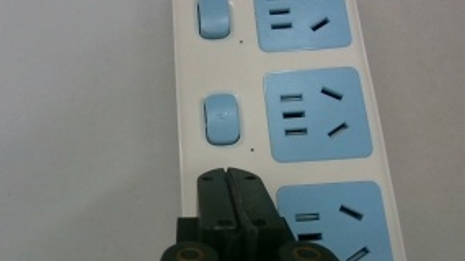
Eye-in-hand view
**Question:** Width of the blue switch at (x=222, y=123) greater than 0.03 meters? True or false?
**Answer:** False.

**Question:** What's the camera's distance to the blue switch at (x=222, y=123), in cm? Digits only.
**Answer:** 12.5

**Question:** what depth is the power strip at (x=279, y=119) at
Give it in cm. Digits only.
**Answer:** 12.5

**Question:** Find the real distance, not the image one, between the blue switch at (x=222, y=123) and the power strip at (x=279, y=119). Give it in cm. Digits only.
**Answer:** 2.0

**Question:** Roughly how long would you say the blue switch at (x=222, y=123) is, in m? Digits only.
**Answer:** 0.018

